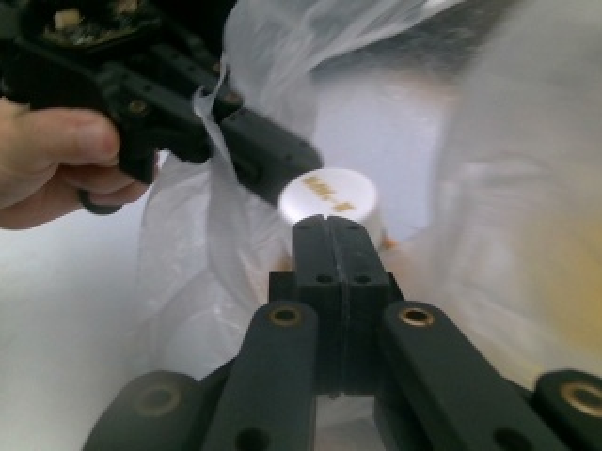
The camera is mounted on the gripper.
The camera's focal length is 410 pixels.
1. Do you think pixel [128, 299] or pixel [189, 350] is closer to the camera?
Pixel [189, 350]
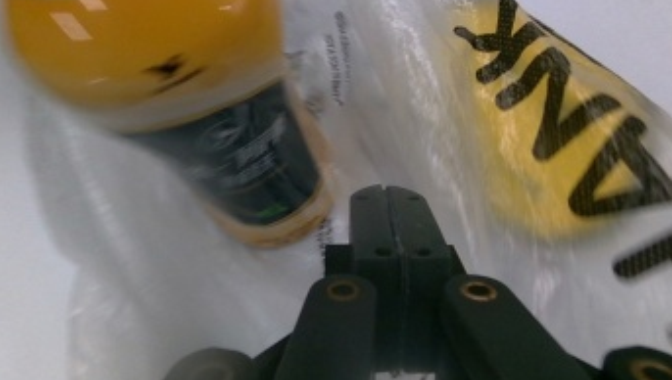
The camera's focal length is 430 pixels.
2. Do you think pixel [241, 40] or pixel [416, 114] is closer to the camera?
Pixel [241, 40]
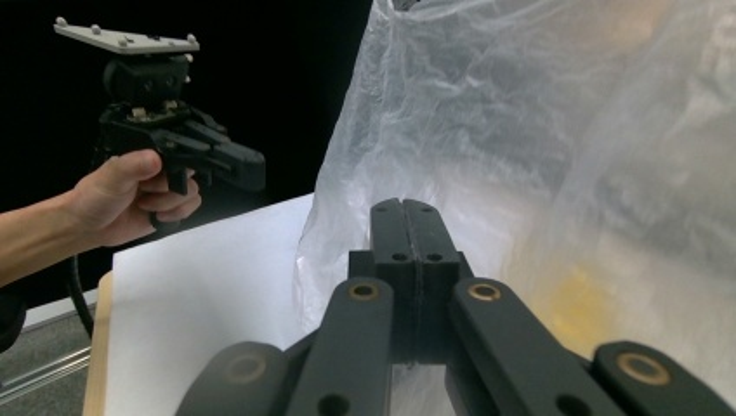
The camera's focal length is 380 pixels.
3. Do you think pixel [127, 259] or pixel [155, 352] is closer to the camera?
Pixel [155, 352]
